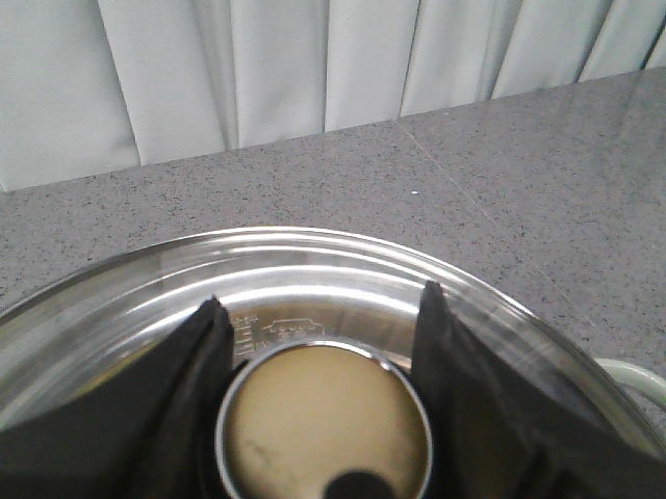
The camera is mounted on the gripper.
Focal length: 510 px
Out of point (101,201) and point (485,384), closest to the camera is point (485,384).
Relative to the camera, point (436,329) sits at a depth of 4 inches.
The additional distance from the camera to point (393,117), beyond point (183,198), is 5 inches.
